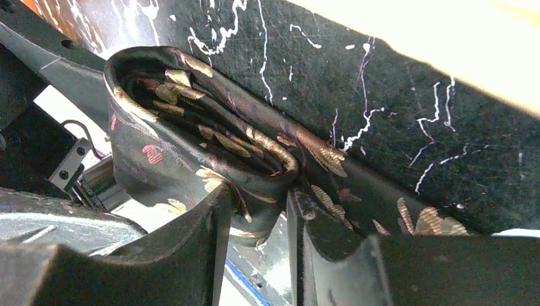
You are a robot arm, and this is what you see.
How far off is the spot at 354,89 from whoever took this picture (inches)? Roughly is fine. Leave out the unit. 4
In this photo, does the spot at 514,15 lie less than 5 inches from the point the shot was taken from? (yes/no) Yes.
Estimate the distance that separates the spot at 157,140 and the spot at 332,90. Give it in inches. Roughly is fine. Leave out the unit. 3
Tell me: the spot at 389,71 or the spot at 157,140, which is nearer the camera? spot at 389,71
Is the spot at 15,250 further back in the scene than the spot at 332,90? (yes/no) No.
Depth reading at the spot at 38,226 (inches)? Roughly is fine. Leave out the unit. 5
